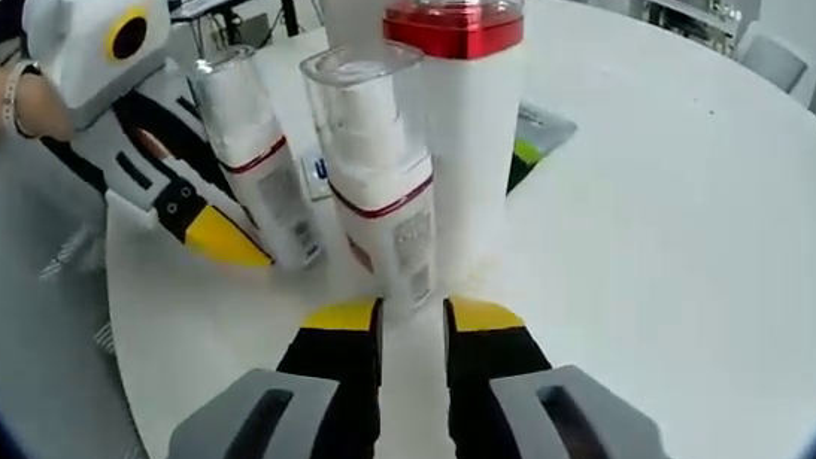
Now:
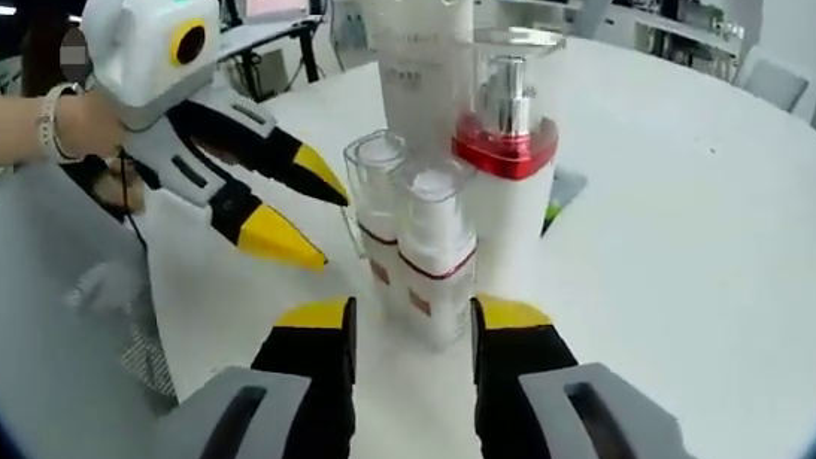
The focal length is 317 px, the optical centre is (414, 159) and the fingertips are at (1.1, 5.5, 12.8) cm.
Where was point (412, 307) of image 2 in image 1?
[353, 260]
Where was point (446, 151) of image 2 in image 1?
[380, 37]
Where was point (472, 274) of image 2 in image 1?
[430, 216]
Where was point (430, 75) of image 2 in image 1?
out of view
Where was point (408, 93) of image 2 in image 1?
out of view
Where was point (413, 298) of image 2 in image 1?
[353, 248]
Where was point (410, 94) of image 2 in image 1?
out of view
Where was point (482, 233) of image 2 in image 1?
[437, 150]
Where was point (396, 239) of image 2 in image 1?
[326, 162]
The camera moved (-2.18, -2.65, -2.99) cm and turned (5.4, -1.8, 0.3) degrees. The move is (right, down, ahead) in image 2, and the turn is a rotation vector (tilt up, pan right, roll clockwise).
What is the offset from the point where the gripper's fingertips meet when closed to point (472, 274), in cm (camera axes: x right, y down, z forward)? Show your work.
In image 1: (430, 216)
Lens distortion: too large to triangulate
Estimated depth ≈ 14.3 cm
Right of the camera ≈ 2.8 cm
Down from the camera ≈ 5.5 cm
Offset = (right, down, depth) - fingertips = (2.8, 5.5, 14.3) - (1.1, 5.5, 12.8) = (1.7, 0.0, 1.5) cm
Between the fingers? no
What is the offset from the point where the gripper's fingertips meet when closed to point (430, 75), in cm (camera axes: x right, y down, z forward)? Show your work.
In image 1: out of view, so can't triangulate
Estimated depth ≈ 13.6 cm
Right of the camera = (x - centre x) · depth / focal length = (430 - 414) · 13.6 / 317 = 0.7 cm
Down from the camera = (y - centre y) · depth / focal length = (75 - 159) · 13.6 / 317 = -3.6 cm
Offset = (right, down, depth) - fingertips = (0.7, -3.6, 13.6) - (1.1, 5.5, 12.8) = (-0.4, -9.1, 0.8) cm
Between the fingers? no
